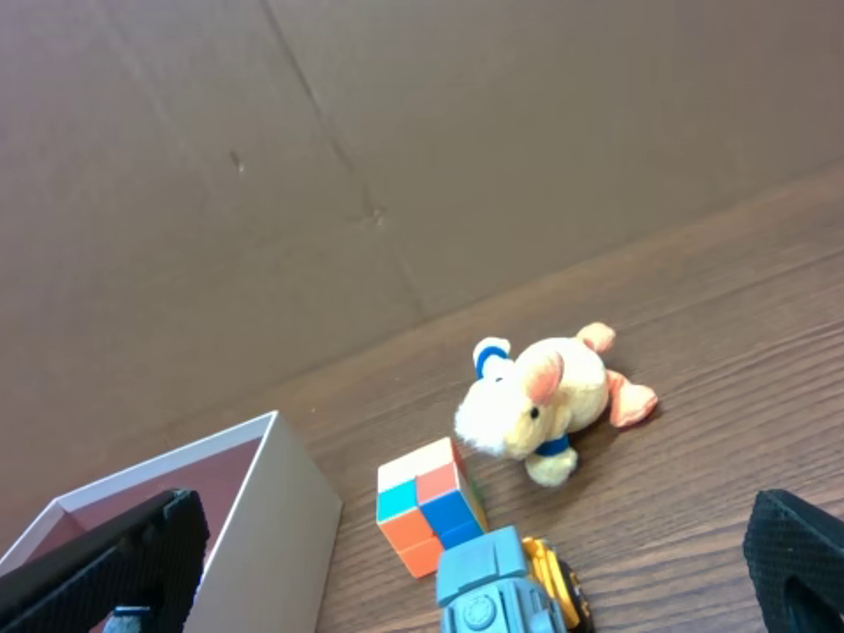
- Side offset from my fingertips to the pale plush toy at (537, 398)? (in cm) Answer in JSON. Count right as positive.
- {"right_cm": 3.7}
- Distance from the jaw tips to the pale plush toy at (537, 398) along the approach axis? (in cm) Answer in JSON.
- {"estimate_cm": 19.8}
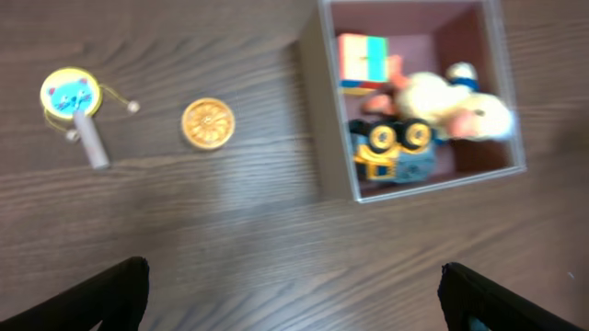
- Side offset from my fingertips to the multicoloured puzzle cube at (363, 49)? (in cm) Answer in JSON. Count right as positive.
- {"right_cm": 7.1}
- Distance from the jaw tips to the multicoloured puzzle cube at (363, 49) along the approach axis? (in cm) Answer in JSON.
- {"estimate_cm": 26.5}
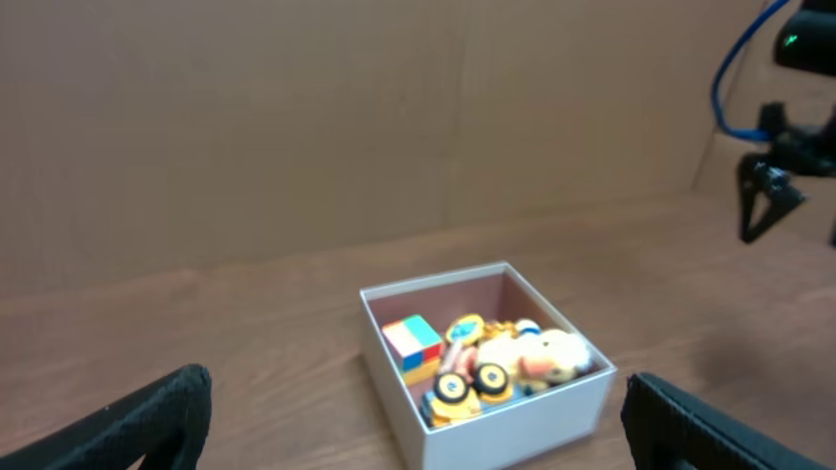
- Distance from the jaw tips to the multicoloured puzzle cube at (416, 344) along the approach axis? (in cm) Answer in JSON.
- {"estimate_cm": 29.1}
